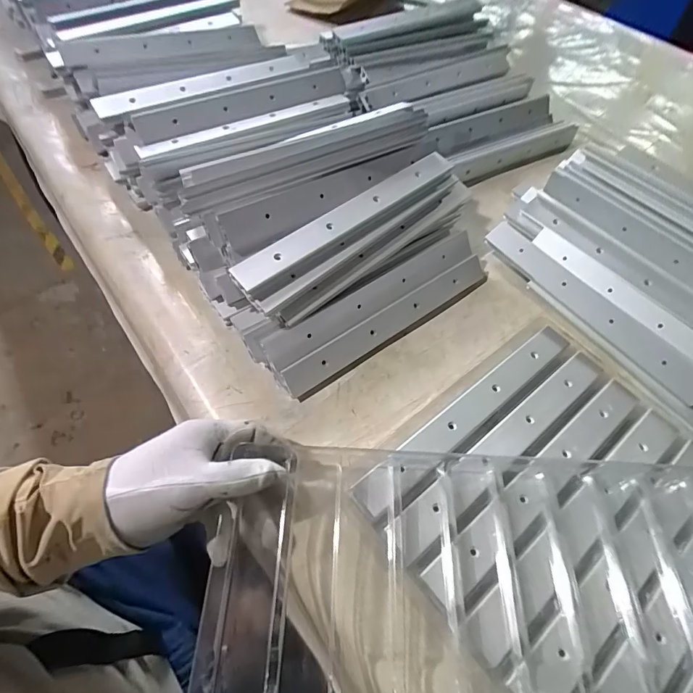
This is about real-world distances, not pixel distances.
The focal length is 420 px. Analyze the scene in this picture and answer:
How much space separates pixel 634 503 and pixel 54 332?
4.204 feet

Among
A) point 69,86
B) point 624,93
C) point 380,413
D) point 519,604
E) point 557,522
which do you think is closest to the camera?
point 519,604

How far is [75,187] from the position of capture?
50.4cm

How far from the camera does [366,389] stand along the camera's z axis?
396 mm

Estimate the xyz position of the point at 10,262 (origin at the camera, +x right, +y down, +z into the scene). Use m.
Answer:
(-0.966, -0.243, 1.203)

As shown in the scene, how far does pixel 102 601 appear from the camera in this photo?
0.419m

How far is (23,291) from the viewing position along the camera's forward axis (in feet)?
3.853

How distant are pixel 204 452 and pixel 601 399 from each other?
0.342m

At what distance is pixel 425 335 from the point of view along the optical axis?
17.23 inches

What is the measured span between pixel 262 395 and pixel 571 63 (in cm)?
74.7

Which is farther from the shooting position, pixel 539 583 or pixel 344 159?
pixel 344 159

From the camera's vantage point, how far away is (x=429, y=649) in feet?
0.949

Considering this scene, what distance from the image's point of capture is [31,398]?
1038mm

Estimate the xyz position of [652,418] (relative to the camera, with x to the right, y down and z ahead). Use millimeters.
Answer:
(272, 64, 371)

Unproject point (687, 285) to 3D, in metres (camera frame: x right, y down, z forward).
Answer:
(0.336, -0.060, 0.413)

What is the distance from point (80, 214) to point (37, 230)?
1071 mm

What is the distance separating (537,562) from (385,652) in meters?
0.125

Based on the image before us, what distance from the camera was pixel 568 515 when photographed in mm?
323

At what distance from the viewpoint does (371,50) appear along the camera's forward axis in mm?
533

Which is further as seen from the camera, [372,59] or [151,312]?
[372,59]

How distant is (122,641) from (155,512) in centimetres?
18.8

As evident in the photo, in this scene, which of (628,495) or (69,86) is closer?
(628,495)

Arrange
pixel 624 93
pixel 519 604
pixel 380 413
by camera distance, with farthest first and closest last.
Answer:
pixel 624 93, pixel 380 413, pixel 519 604
